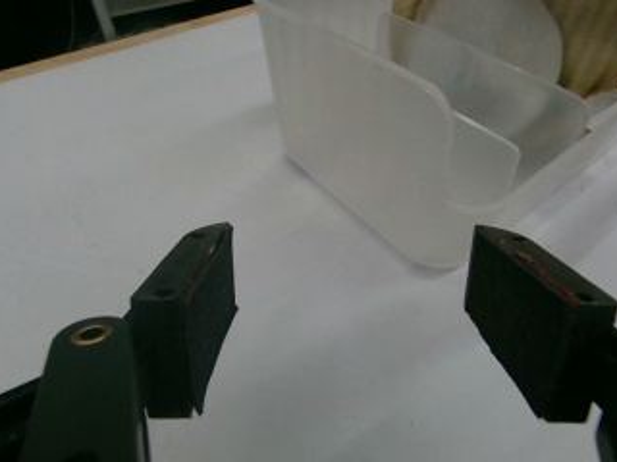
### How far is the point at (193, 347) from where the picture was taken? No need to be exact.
Depth: 3 in.

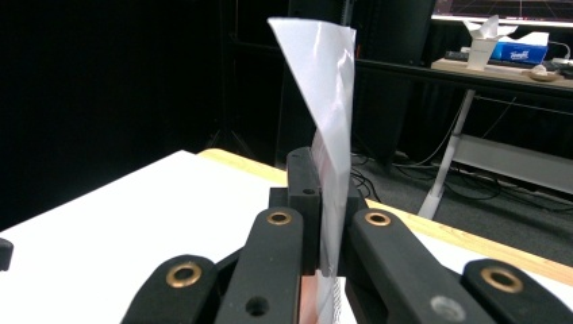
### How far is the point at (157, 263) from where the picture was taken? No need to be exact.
Depth: 13 in.

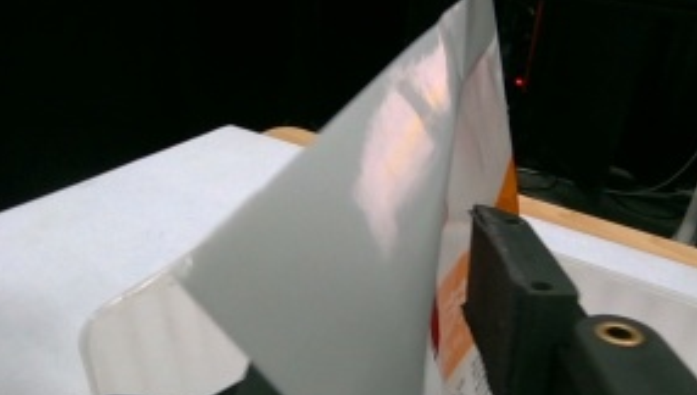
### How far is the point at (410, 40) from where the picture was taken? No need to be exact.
Depth: 53 in.

